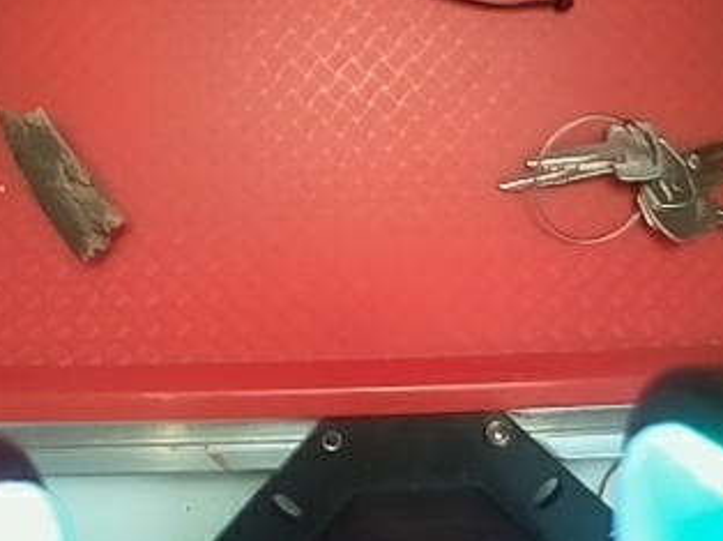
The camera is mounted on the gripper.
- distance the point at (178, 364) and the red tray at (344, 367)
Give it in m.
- ~0.062 metres
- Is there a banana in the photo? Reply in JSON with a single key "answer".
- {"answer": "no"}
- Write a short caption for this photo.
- A bunch of keys and a piece of wood lie on a red textured surface.
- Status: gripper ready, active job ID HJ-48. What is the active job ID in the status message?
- The active job ID is HJ-48.
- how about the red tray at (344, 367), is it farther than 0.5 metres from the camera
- No
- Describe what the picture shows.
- Seen from above, a red patterned surface holds a rough brown piece of wood on the left and metal keys on a ring on the right, with black gripper parts along the bottom edge.
